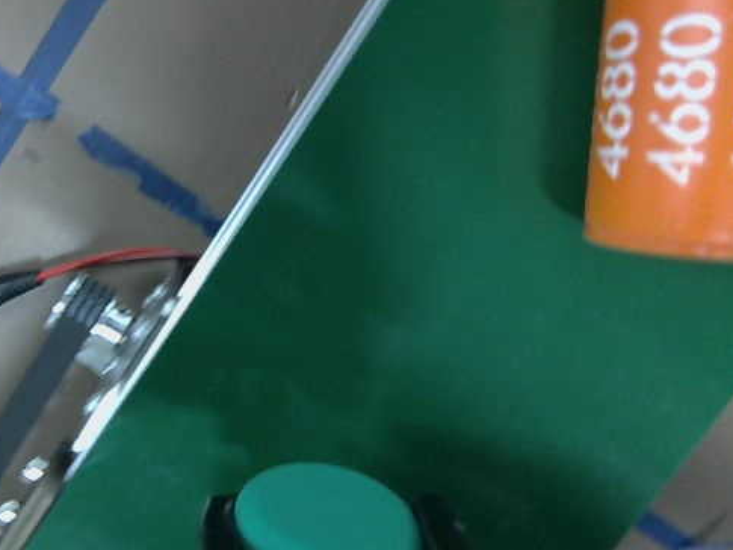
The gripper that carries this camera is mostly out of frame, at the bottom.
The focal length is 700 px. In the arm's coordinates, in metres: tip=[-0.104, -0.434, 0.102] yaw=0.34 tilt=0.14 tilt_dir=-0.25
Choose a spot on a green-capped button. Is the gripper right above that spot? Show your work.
Green-capped button: at (319, 525)
Where the gripper would land: (326, 538)
Offset right in the image ≈ -0.005 m
Offset up in the image ≈ 0.015 m
Image right, in the arm's axes = (cos(yaw), sin(yaw)) = (cos(0.34), sin(0.34)) = (0.943, 0.333)
Image up, in the arm's axes = (-sin(yaw), cos(yaw)) = (-0.333, 0.943)
Move = offset right · image right + offset up · image up = -0.005 · (0.943, 0.333) + 0.015 · (-0.333, 0.943) = (-0.010, 0.012) m
New position = tip + move = (-0.104, -0.434) + (-0.010, 0.012) = (-0.114, -0.422) m
Distance to move = √((-0.010)² + 0.012²) = 0.016 m
Lined up (within 0.02 m)? 0.016 < 0.02, so yes
